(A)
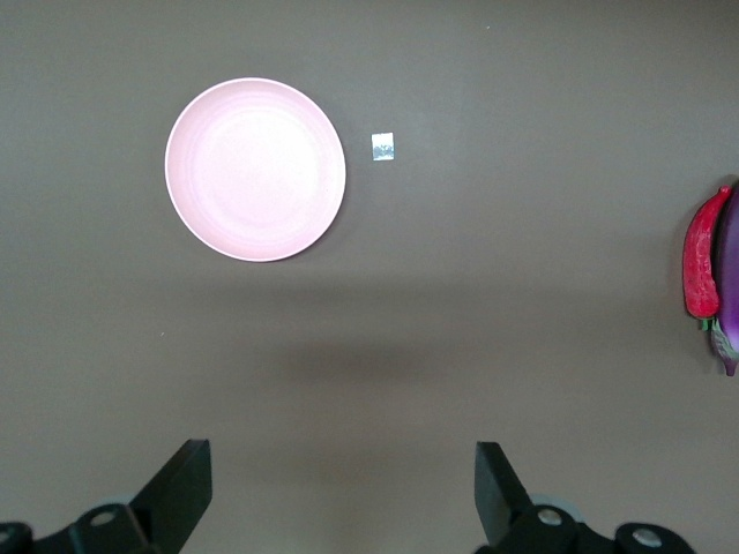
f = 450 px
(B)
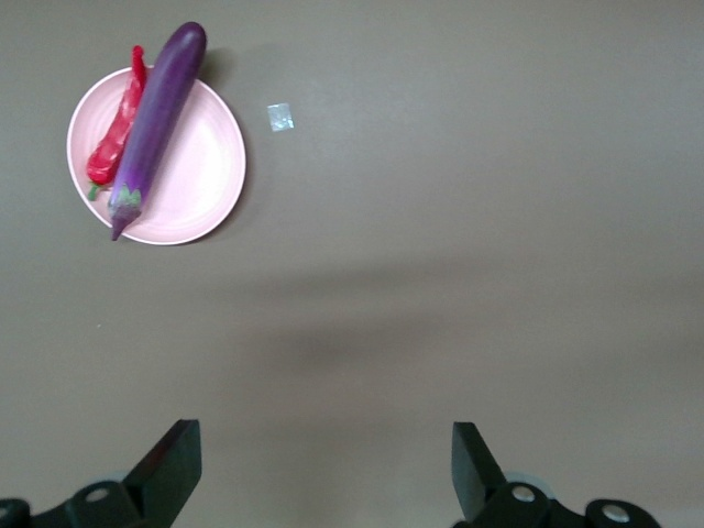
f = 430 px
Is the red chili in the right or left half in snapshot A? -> Right
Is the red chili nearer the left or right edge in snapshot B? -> Left
